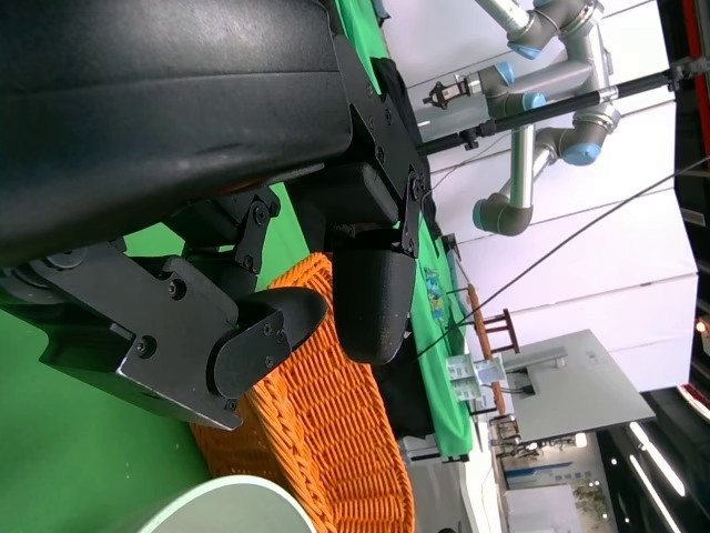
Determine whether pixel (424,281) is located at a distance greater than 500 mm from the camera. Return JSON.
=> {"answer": true}
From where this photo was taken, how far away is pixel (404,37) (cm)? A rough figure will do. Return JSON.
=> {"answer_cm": 170}
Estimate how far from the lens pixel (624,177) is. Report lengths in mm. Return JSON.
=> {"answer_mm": 1802}
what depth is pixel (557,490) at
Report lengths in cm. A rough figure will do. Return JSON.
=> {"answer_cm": 477}
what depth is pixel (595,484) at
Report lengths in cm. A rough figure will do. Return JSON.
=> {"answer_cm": 466}
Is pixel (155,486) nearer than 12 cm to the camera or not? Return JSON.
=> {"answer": false}
